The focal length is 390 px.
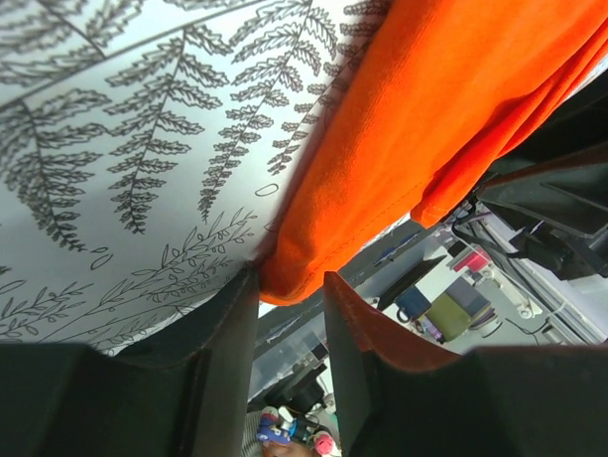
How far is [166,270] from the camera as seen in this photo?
0.104 m

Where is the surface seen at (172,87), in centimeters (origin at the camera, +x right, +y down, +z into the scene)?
(-2.1, -2.2, 6.0)

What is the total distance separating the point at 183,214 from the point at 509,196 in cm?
23.4

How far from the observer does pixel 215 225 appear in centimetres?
10.3

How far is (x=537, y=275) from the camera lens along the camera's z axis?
0.742m

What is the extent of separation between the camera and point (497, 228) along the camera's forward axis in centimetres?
51.9

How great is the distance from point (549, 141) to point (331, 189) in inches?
8.62

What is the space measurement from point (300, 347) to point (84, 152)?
0.502 metres

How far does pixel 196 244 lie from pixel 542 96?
156mm

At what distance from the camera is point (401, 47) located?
81 mm

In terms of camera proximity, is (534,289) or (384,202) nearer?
(384,202)

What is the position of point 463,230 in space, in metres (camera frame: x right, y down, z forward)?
(0.222, 0.003, 0.546)

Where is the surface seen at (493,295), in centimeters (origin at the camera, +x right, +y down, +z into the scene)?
(148.5, 52.5, 307.5)

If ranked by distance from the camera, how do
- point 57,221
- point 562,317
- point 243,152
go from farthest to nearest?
1. point 562,317
2. point 243,152
3. point 57,221

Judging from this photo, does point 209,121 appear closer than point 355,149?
Yes

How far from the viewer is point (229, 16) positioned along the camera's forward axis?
0.057 meters

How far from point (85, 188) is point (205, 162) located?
2.4 cm

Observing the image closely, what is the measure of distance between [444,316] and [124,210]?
10.602 ft

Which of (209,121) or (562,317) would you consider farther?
(562,317)

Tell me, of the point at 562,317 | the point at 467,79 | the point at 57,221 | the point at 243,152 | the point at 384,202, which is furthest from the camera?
the point at 562,317

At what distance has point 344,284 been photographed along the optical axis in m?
0.124

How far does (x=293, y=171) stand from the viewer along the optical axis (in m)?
0.110

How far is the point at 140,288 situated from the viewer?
0.334 ft
